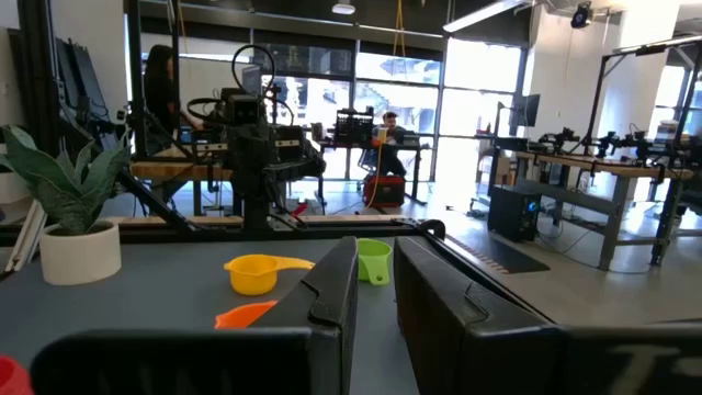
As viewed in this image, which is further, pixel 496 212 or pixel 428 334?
pixel 496 212

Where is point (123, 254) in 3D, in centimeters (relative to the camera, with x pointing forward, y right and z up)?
(59.6, -38.3, -9.3)

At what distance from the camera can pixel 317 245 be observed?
0.706 meters

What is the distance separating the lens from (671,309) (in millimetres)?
2199

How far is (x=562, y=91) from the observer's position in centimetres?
444.6

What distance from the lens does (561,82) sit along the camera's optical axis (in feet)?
14.572

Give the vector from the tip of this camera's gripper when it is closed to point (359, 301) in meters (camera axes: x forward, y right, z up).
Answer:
(0.386, 0.000, -0.124)

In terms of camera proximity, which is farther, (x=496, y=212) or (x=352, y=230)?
(x=496, y=212)

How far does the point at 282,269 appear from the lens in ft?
1.888

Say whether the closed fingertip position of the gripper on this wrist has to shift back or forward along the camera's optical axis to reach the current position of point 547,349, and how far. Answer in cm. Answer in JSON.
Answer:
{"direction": "back", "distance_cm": 7.1}

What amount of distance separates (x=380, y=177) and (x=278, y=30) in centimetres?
218.3

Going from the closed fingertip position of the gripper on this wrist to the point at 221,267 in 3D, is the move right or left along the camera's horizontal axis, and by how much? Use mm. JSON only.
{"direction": "left", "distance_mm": 218}

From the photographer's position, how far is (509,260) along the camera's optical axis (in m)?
2.785

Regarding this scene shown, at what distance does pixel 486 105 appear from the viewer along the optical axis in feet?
15.568

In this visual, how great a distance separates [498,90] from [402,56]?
1385 millimetres

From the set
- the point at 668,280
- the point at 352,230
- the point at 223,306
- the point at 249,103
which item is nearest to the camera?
the point at 223,306

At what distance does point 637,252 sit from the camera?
10.192ft

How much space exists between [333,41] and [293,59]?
55.2 cm

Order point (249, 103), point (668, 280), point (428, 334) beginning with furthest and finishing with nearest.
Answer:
point (668, 280), point (249, 103), point (428, 334)

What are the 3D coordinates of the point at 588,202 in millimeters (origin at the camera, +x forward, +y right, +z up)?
(2910, 1945, -32)

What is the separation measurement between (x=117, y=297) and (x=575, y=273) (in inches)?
115.92

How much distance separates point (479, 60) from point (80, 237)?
4.998 meters

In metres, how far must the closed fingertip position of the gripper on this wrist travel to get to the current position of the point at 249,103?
0.550

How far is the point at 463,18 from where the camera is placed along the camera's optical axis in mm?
4470

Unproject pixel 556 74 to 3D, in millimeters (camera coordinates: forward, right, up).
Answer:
(4457, 2579, 1563)

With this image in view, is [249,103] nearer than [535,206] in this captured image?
Yes

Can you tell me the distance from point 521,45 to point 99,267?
5347mm
